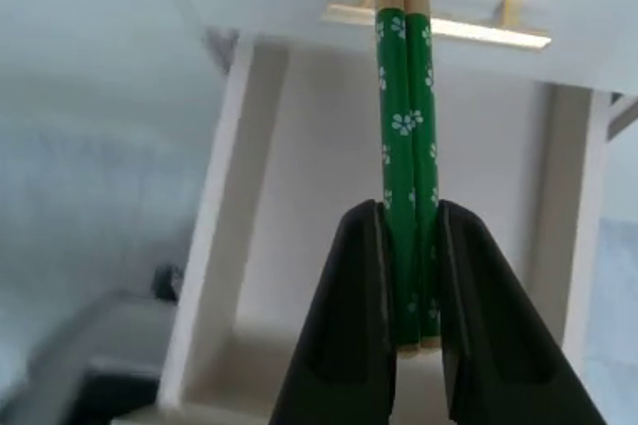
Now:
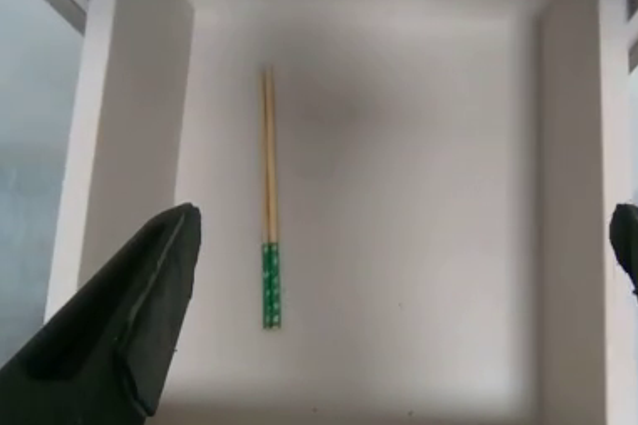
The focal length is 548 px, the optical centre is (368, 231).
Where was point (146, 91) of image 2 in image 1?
[256, 110]
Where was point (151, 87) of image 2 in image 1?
[259, 107]
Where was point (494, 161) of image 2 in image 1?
[510, 193]
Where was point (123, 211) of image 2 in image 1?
[232, 200]
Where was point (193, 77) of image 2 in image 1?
[285, 99]
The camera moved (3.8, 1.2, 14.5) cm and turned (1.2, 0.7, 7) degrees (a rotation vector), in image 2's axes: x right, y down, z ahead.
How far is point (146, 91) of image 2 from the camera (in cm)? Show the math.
In image 1: (256, 110)
Lens distortion: small
Corrected for the turn = (256, 110) rotated by (-1.2, -0.7, -7) degrees = (236, 137)
Parallax in x = 236 − 146 = 90 px
Pixels from centre = 236 − 368 = -132 px
Depth = (focal length × move right − pixels from centre × move ahead) / parallax = (548 × 3.8 − (-132) × 14.5) / 90 = (2082.4 − (-1914)) / 90 = 3996.4 / 90 = 44.4 cm
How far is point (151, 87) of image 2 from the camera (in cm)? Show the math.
In image 1: (259, 107)
Lens distortion: small
Corrected for the turn = (259, 107) rotated by (-1.2, -0.7, -7) degrees = (239, 133)
Parallax in x = 239 − 151 = 88 px
Pixels from centre = 239 − 368 = -129 px
Depth = (focal length × move right − pixels from centre × move ahead) / parallax = (548 × 3.8 − (-129) × 14.5) / 88 = (2082.4 − (-1870.5)) / 88 = 3952.9 / 88 = 44.9 cm
